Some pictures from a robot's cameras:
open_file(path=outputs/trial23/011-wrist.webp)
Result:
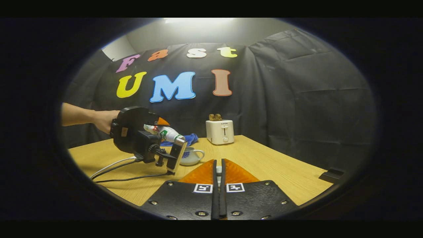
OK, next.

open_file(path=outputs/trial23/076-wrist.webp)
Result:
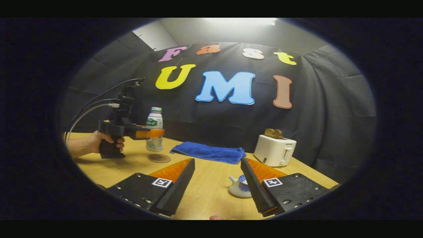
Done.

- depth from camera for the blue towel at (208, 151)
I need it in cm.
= 48
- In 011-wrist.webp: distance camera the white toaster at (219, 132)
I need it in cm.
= 56
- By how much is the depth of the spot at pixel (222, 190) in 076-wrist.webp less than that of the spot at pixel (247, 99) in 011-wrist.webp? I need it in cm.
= 57
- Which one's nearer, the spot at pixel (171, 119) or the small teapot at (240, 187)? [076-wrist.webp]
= small teapot at (240, 187)
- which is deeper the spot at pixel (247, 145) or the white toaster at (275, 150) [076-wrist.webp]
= spot at pixel (247, 145)
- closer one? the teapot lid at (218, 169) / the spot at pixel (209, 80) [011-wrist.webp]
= teapot lid at (218, 169)
